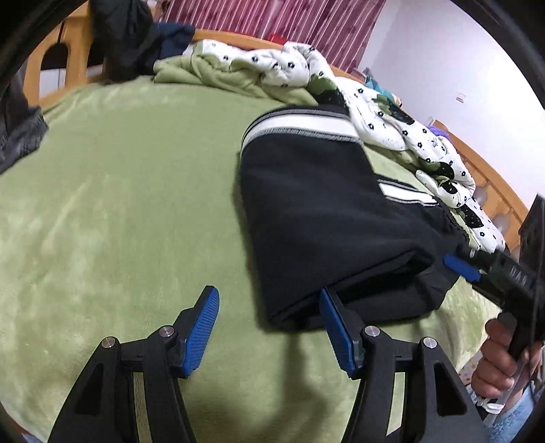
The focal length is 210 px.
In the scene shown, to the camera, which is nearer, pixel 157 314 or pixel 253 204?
pixel 157 314

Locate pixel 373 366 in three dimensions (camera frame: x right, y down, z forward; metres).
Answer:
(0.035, 0.043, 0.054)

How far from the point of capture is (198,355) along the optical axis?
0.076 m

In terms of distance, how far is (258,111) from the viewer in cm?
48.8

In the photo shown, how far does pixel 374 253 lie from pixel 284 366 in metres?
0.096

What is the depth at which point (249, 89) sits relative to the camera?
600 mm

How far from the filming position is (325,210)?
161 millimetres

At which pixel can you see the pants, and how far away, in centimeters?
[317, 218], 15.2 centimeters

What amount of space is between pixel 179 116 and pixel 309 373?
17.37 inches

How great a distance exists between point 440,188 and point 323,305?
92.5cm

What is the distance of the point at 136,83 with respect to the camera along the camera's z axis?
0.484 metres

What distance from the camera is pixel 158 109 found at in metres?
0.339

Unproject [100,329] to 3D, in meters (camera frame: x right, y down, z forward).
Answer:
(-0.104, 0.057, 0.089)

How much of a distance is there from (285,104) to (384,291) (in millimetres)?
715

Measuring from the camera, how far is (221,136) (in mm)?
311

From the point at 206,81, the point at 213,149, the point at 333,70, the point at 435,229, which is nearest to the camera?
the point at 213,149

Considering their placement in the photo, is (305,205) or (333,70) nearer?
(305,205)

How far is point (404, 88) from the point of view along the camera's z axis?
133.4cm

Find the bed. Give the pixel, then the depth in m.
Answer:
(119,204), 0.157 m
